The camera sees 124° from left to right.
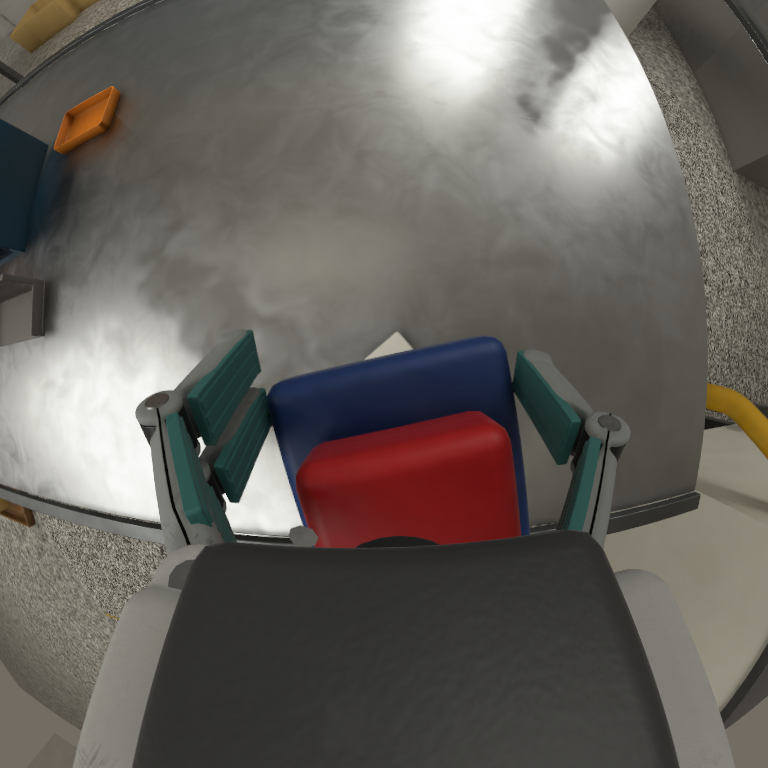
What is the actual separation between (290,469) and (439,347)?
7.7 centimetres

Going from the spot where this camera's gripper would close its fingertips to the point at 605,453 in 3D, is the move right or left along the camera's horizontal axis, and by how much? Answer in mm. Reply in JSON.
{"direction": "right", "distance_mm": 56}

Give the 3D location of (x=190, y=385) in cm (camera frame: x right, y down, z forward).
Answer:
(-5.7, 0.0, 9.4)

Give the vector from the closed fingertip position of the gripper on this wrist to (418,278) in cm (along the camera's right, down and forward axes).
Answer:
(3.4, -11.1, 23.0)

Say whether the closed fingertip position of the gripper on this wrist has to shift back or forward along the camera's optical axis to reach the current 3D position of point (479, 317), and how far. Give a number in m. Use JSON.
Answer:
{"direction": "forward", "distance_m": 0.232}

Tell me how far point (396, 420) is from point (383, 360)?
2.3cm

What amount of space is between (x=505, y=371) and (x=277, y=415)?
0.091 metres

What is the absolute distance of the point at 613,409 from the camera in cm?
37.1

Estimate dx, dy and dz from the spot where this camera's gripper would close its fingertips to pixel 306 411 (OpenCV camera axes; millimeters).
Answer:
(-32, 11, 1)

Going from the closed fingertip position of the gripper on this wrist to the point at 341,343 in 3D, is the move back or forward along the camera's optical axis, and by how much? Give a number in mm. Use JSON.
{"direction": "forward", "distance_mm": 237}

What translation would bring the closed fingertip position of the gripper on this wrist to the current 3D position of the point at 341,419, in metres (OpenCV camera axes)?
(-0.018, 0.014, 0.001)

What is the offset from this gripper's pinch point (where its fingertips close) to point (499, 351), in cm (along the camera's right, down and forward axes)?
(4.3, -1.3, -0.1)

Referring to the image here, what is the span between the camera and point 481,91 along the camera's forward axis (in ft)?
1.109

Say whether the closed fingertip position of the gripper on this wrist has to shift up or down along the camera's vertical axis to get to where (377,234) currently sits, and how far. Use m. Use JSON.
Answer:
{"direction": "up", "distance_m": 0.161}

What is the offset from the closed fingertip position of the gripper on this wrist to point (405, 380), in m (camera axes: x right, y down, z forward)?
(0.006, -0.001, -0.001)

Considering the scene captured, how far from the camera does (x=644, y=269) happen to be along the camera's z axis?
0.354 m

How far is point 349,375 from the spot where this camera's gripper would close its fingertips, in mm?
15

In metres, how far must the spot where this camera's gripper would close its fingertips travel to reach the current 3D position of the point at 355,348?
0.242

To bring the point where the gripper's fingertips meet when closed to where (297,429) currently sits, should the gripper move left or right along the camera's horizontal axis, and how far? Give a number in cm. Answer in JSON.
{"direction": "left", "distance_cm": 3.6}

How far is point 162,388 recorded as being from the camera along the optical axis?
37.7 cm
